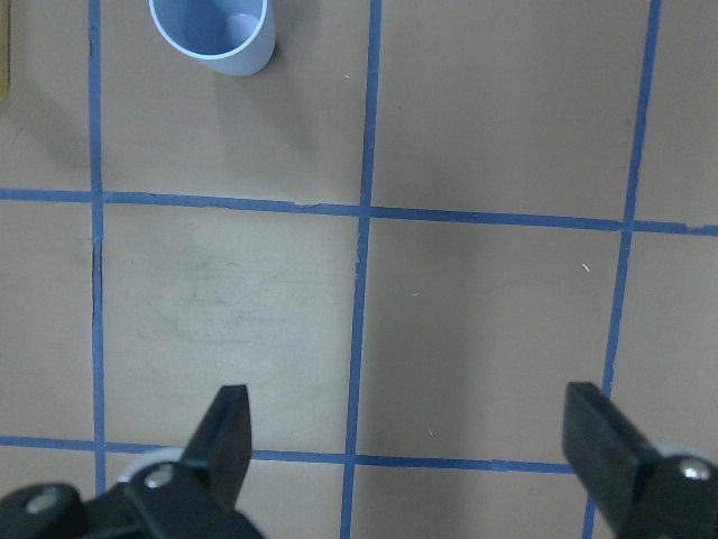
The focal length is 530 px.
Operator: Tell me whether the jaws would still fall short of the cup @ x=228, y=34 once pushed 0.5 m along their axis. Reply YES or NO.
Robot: NO
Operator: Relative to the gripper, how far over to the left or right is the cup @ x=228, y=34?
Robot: The horizontal offset in the image from the tool tip to the cup @ x=228, y=34 is 0.138 m to the left.
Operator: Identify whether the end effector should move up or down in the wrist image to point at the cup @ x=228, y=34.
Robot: To aim directly at the cup @ x=228, y=34, the end effector must shift, in its own camera frame, up.
